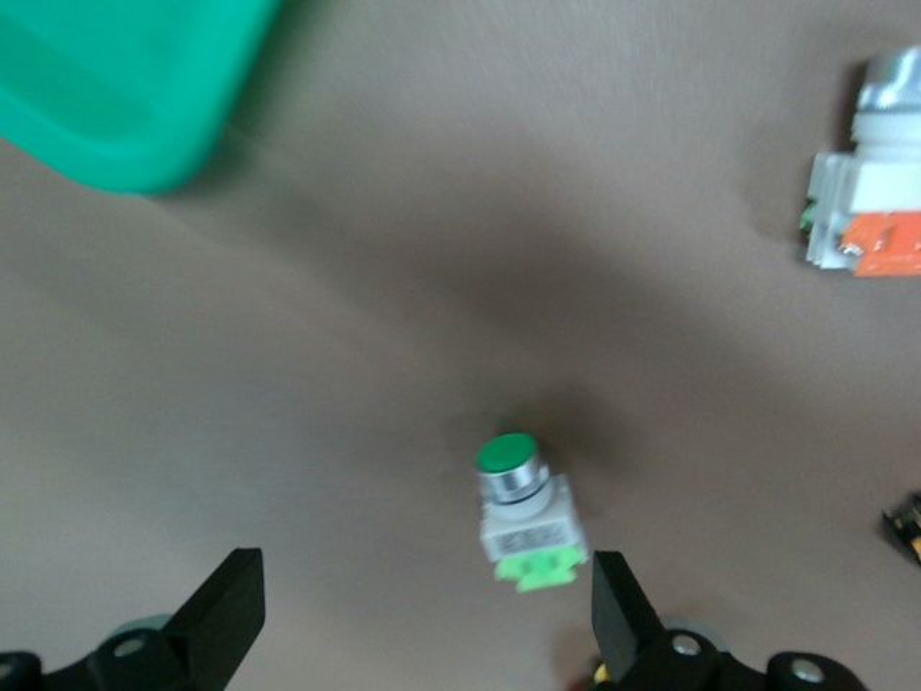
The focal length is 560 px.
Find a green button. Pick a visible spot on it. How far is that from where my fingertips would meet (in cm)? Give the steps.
Where the fingertips would meet: pixel (429, 563), depth ≈ 16.4 cm
Green button: pixel (513, 449), depth ≈ 22.4 cm
Ahead = object depth - fingertip depth = 22.4 - 16.4 = 6.0 cm
Right of the fingertips ≈ 3.0 cm
Down from the fingertips ≈ -2.3 cm
Total distance = √(ahead² + right² + down²) = √(6.0² + 3.0² + (-2.3)²) = 7.1 cm
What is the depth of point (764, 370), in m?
0.213
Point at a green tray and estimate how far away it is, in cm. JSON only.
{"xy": [120, 89], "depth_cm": 18.5}
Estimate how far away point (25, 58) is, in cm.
17.6
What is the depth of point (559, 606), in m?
0.274
